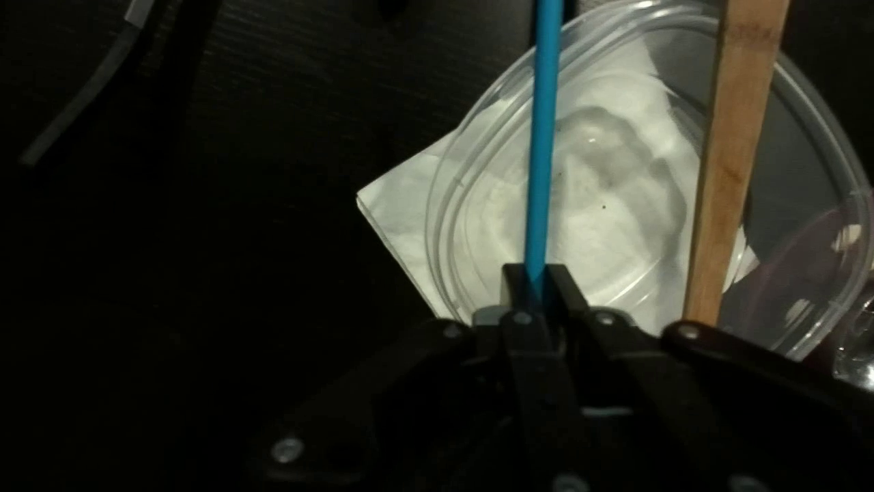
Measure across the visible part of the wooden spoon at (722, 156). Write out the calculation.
True size ≈ 1.8 cm
Edges: (704, 152), (752, 163)
Apparent size = √((752 - 704)² + (163 - 152)²) = 49 px
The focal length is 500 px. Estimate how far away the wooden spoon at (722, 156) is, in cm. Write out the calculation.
Distance from the camera = focal length × true size / apparent size = 500 × 1.8 / 49 = 18.4 cm
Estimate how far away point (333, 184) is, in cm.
26.9
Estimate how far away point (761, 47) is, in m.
0.17
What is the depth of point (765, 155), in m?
0.22
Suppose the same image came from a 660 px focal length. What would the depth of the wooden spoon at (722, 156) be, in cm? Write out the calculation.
Distance from the camera = focal length × true size / apparent size = 660 × 1.8 / 49 = 24.2 cm
